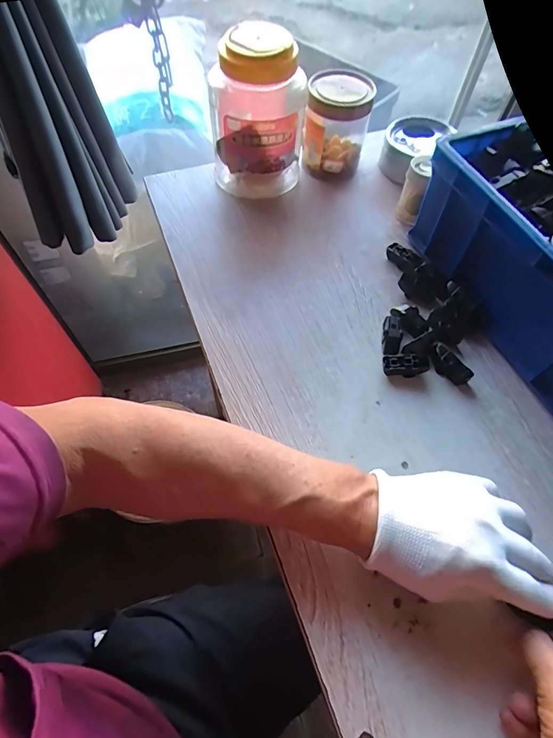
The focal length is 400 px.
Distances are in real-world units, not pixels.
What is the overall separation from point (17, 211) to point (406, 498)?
3.037ft

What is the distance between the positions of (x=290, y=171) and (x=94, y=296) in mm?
860

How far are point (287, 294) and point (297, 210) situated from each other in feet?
0.503

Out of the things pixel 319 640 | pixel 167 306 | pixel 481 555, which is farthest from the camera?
pixel 167 306

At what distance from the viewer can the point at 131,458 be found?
28.0 centimetres

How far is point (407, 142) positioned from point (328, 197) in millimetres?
139

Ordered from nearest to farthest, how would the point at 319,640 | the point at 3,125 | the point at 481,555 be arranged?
the point at 481,555
the point at 319,640
the point at 3,125

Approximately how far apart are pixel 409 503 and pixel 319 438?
110mm

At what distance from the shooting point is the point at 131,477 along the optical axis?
285 mm

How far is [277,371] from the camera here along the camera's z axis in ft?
1.371

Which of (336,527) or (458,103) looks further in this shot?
(458,103)

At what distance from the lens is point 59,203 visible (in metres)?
0.584

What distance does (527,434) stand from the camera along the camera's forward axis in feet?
1.293

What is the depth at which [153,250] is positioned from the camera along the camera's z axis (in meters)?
1.202

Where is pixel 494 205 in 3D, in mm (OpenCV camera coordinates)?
(205, -153, 377)

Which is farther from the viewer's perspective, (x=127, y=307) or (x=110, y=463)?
(x=127, y=307)

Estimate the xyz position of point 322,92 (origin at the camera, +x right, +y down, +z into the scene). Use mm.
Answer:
(58, -352, 512)

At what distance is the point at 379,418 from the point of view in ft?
1.306

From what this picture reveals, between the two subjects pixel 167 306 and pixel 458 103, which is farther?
pixel 167 306

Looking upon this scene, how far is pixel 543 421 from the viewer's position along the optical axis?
0.401 meters

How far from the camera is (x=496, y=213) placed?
379 mm

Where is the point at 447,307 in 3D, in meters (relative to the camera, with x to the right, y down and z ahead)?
(0.191, -0.069, 0.449)

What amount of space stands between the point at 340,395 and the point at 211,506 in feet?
0.575
